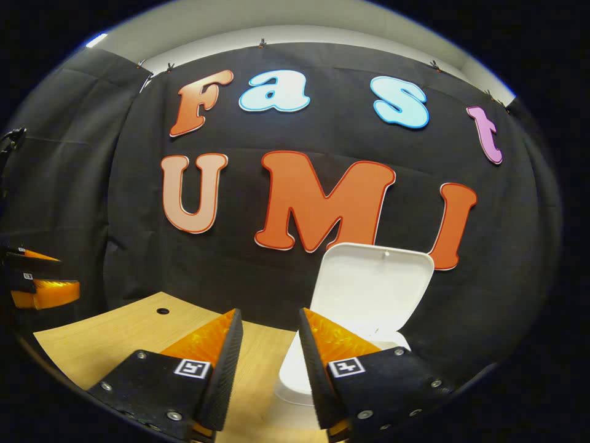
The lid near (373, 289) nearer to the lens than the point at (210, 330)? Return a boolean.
false

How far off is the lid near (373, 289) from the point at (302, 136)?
Close to 47.6cm.

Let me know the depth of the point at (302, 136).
52.3cm, roughly.

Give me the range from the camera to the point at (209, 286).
Its depth is about 67.4cm.

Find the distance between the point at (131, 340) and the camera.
It's 34.3cm away.

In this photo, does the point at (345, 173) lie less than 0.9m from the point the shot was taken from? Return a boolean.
true

